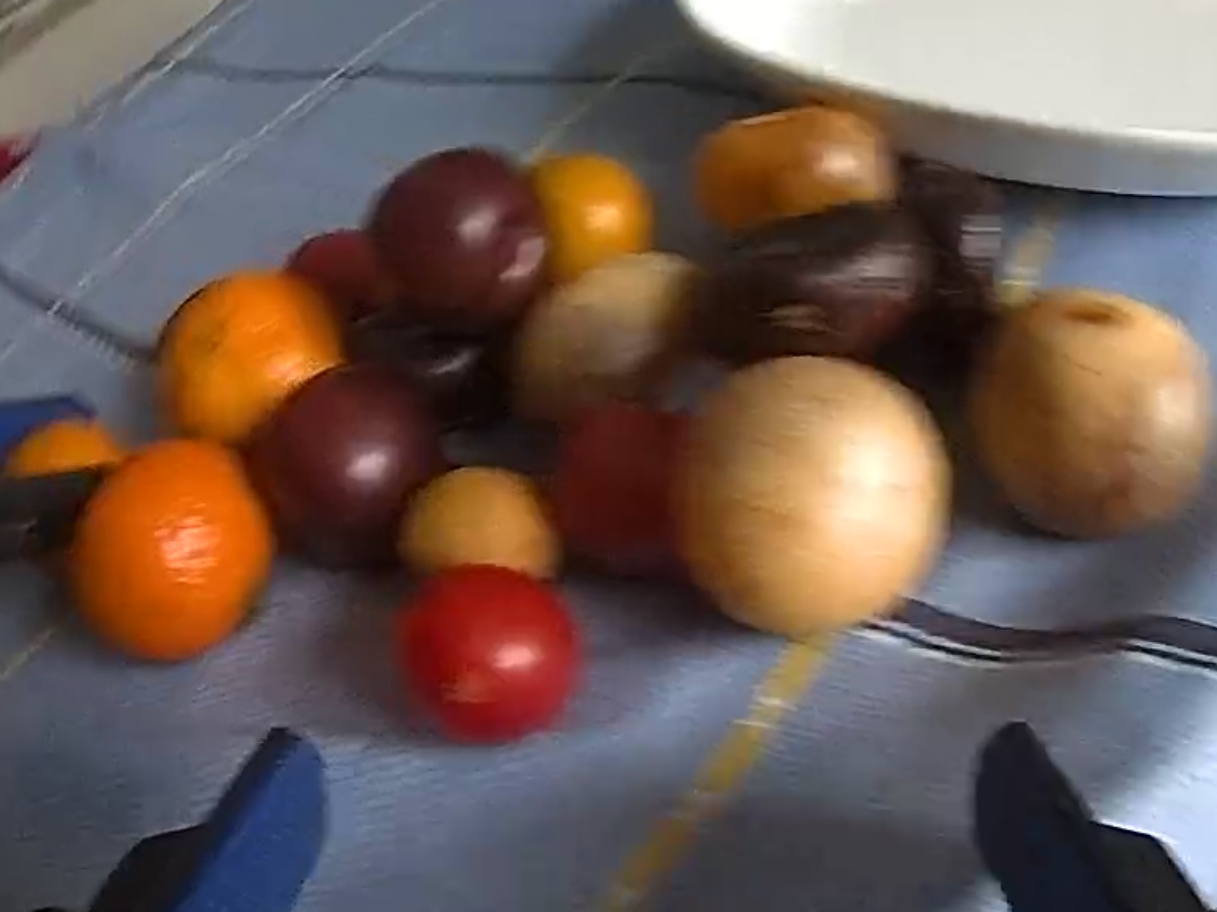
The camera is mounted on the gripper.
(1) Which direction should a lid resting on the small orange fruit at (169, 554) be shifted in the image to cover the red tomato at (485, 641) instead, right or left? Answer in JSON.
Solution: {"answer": "right"}
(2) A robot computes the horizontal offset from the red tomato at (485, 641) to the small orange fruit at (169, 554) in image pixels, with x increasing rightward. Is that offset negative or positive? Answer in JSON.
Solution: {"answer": "negative"}
